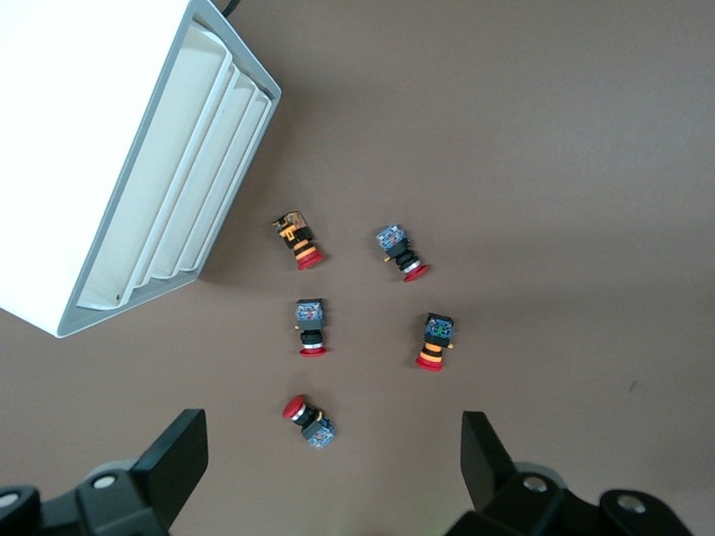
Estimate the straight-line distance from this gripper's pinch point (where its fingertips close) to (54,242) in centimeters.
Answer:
28.0

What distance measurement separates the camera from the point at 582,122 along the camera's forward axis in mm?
574

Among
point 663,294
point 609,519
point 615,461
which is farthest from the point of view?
point 615,461

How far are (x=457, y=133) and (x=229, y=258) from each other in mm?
359

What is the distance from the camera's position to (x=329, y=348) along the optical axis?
2.074ft

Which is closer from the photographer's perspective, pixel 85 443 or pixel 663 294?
pixel 663 294

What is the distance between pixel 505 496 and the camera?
10.1 centimetres

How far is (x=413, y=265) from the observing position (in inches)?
23.00

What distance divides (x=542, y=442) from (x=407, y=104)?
0.53 m

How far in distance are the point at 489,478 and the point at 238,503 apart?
67.8cm

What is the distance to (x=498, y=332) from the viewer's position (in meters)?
0.62

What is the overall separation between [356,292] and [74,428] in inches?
19.19

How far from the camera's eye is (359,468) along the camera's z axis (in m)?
0.66

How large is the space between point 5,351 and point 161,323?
0.805 ft

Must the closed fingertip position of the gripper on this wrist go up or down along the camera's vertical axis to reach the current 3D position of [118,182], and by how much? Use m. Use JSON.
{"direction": "up", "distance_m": 0.128}

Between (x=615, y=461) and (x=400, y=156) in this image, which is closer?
(x=400, y=156)

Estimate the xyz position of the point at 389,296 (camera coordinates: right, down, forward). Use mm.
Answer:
(40, 34, 618)

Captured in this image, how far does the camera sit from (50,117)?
305mm

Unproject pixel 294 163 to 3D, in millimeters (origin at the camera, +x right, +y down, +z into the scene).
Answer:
(-91, -149, 590)

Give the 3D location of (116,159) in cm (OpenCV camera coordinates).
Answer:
(-17.6, -8.2, 30.9)

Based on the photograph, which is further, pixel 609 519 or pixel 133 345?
pixel 133 345

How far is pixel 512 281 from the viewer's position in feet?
2.00

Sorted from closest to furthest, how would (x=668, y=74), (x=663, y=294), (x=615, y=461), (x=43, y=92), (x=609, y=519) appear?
(x=609, y=519)
(x=43, y=92)
(x=668, y=74)
(x=663, y=294)
(x=615, y=461)

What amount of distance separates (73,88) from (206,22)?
0.351ft

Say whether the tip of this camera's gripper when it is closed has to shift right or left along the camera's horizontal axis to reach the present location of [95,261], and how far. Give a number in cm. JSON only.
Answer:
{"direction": "left", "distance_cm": 19.8}

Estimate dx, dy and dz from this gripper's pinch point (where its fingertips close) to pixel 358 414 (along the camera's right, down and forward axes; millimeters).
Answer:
(6, 151, 484)

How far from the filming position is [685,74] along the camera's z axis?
0.56m
